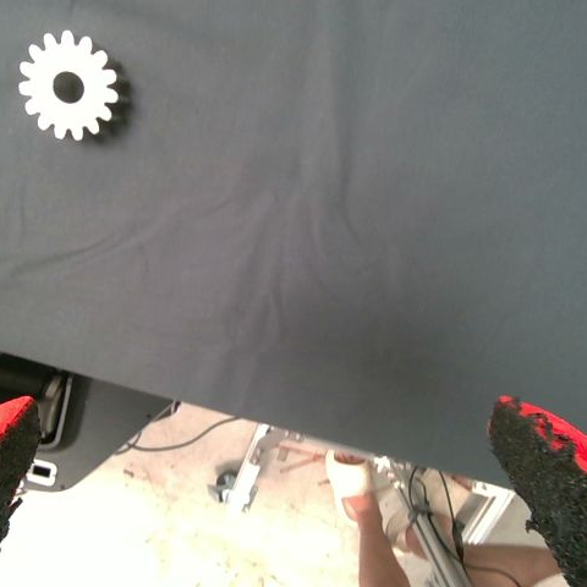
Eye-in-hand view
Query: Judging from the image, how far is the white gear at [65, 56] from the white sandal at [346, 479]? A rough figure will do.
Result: approx. 138 centimetres
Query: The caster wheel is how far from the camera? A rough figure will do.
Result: approx. 132 centimetres
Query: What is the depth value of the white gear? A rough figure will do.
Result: approx. 24 centimetres
